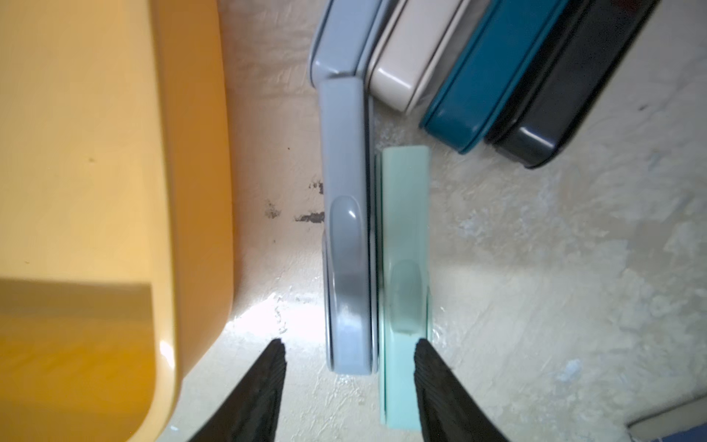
Input: I'm trying to tell which is farther from the camera, the surface at (633, 406) or the cream pliers at (405, 66).
Output: The surface at (633, 406)
Input: What's the distance from my viewpoint to the grey pliers at (346, 229)? (Unit: cm)
Output: 11.9 cm
Input: How much distance separates the camera from the surface at (275, 205)? (Unit: cm)
Output: 15.6 cm
Input: Under 20 cm from the camera, the surface at (170, 348)?
Output: Yes
Input: What's the depth to the surface at (159, 229)? (Unit: cm)
Output: 8.3 cm
Input: Tell me the distance between the camera and the surface at (418, 187). (Unit: cm)
Output: 10.9 cm
Input: depth of the surface at (465, 102)
(Unit: cm)
Output: 10.9 cm
